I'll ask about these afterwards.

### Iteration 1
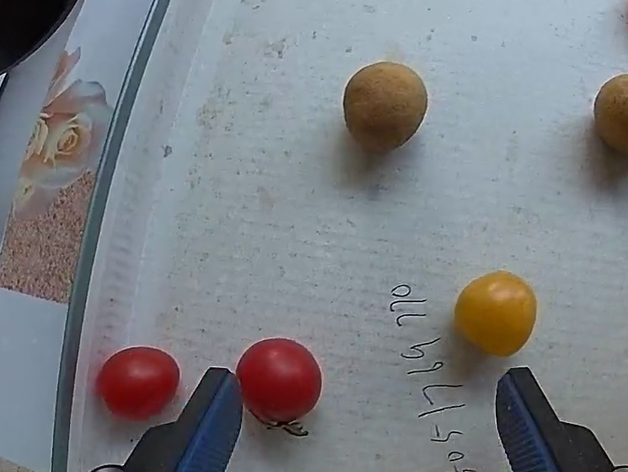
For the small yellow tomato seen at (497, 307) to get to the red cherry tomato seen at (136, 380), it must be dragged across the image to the left.
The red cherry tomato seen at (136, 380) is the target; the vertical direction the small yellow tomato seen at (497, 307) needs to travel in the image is down.

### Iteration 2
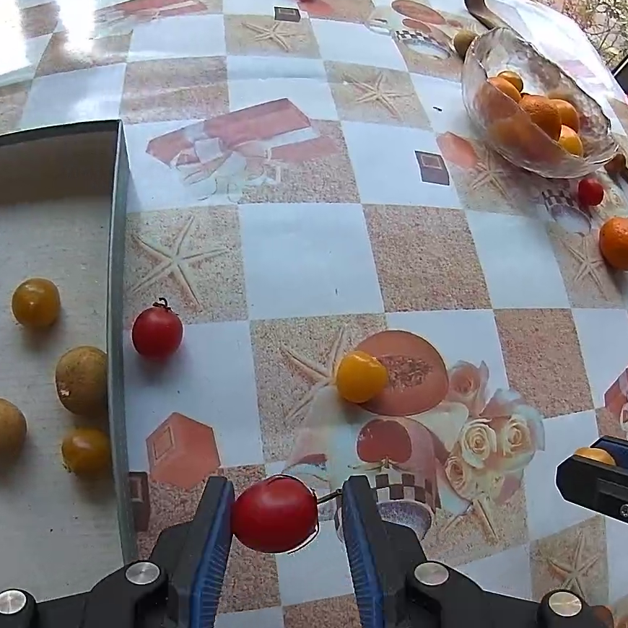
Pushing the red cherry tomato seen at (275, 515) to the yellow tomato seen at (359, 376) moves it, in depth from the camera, farther
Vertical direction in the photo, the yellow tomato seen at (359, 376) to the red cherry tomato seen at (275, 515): down.
